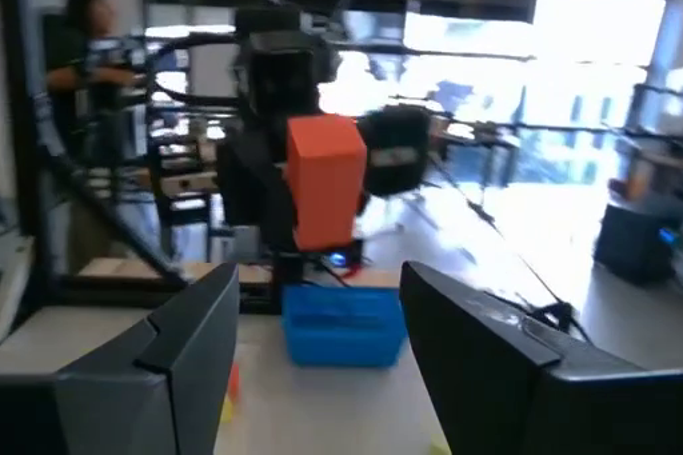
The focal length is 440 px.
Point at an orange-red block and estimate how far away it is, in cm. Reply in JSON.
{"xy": [326, 148], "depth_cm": 18.8}
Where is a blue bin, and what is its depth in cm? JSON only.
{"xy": [362, 330], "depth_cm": 50.8}
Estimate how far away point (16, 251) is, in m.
0.591
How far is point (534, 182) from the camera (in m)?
4.056
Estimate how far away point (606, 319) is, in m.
2.349
